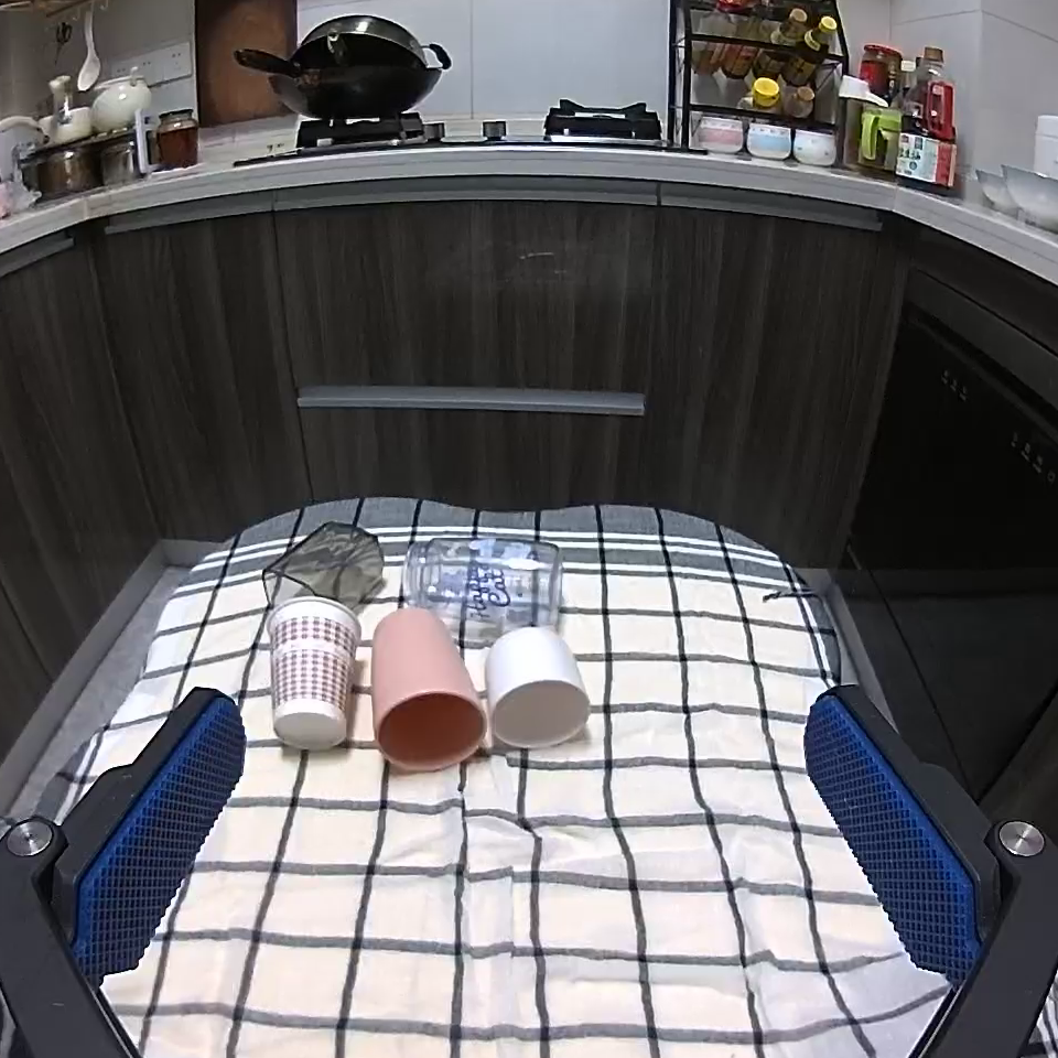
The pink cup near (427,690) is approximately 7 cm in width.
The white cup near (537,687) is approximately 6 cm in width.
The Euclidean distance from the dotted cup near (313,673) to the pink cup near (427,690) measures 9 cm.
